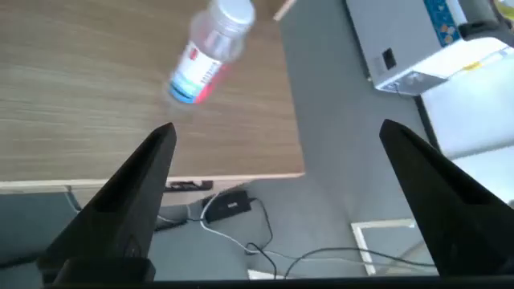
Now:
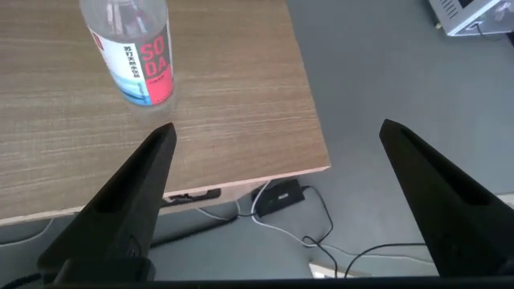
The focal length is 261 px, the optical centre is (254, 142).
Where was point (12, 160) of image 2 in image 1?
[60, 129]
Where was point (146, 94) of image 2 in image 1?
[196, 95]
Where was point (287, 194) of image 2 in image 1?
[235, 203]
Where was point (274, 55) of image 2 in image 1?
[270, 82]
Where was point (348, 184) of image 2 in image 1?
[288, 200]
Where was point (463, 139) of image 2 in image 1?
[378, 173]
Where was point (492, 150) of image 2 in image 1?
[398, 185]
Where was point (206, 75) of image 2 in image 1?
[220, 87]
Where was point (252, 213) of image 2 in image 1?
[201, 219]
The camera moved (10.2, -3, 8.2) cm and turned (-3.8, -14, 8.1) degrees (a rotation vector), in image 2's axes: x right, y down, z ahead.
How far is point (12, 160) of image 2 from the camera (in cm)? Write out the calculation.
In image 1: (60, 129)
Lens distortion: small
With the camera's turn undone = (60, 129) rotated by (3.8, 14, -8.1) degrees = (144, 134)
Disparity in x = 144 − 12 = 132 px
Pixels from centre = 144 − 254 = -110 px
Depth = (focal length × move right − pixels from centre × move ahead) / disparity = (261 × 10.2 − (-110) × 8.2) / 132 = (2662.2 − (-902)) / 132 = 3564.2 / 132 = 27.0 cm
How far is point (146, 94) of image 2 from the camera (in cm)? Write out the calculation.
In image 1: (196, 95)
Lens distortion: small
With the camera's turn undone = (196, 95) rotated by (3.8, 14, -8.1) degrees = (253, 82)
Disparity in x = 253 − 146 = 107 px
Pixels from centre = 253 − 254 = -1 px
Depth = (focal length × move right − pixels from centre × move ahead) / disparity = (261 × 10.2 − (-1) × 8.2) / 107 = (2662.2 − (-8.2)) / 107 = 2670.4 / 107 = 25.0 cm
